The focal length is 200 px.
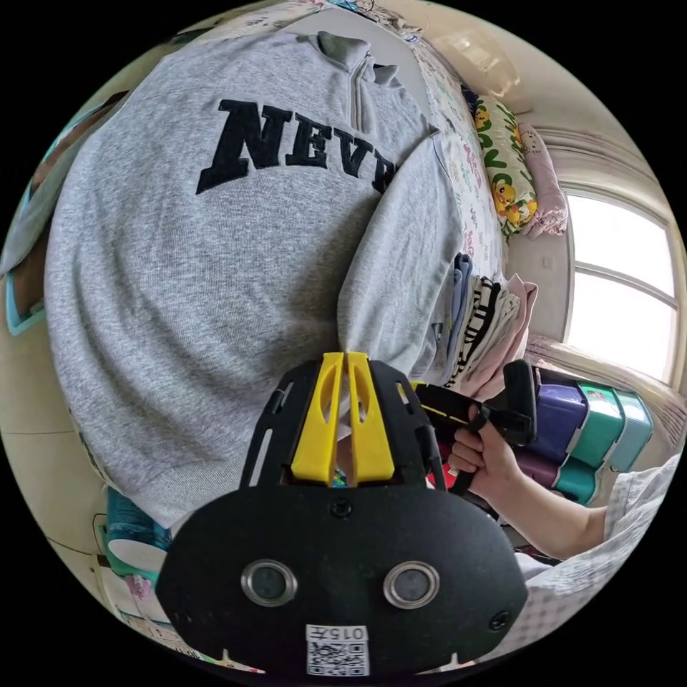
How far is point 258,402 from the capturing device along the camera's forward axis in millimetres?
188

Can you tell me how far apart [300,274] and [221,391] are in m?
0.138

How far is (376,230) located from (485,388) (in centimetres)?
51.2

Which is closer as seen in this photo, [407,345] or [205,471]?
[205,471]

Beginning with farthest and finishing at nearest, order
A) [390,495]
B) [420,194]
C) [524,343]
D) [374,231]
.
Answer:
[524,343], [420,194], [374,231], [390,495]

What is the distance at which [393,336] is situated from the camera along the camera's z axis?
30.2 centimetres

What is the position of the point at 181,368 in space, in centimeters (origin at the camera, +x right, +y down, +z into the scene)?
(-13.9, 1.6, 13.7)

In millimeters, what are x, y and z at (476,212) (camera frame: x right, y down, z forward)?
(511, -531, 568)

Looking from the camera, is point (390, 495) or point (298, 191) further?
point (298, 191)

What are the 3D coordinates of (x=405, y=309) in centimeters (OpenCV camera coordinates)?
(9.9, -6.7, 31.6)

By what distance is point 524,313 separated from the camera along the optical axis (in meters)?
0.380

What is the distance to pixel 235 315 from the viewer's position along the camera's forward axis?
161 mm

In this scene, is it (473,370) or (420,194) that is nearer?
(420,194)

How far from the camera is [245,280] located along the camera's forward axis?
160 millimetres

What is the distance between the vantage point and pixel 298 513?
0.044m

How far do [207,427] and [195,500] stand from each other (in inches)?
3.97

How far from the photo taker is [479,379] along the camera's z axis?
468mm

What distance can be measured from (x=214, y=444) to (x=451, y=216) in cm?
59.0

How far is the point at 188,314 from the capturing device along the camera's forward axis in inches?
5.25

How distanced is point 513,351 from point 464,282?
22.2 centimetres

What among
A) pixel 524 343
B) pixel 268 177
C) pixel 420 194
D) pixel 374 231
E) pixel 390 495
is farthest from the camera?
pixel 524 343

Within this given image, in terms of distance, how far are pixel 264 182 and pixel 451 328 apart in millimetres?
493

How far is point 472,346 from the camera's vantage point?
1.551 ft
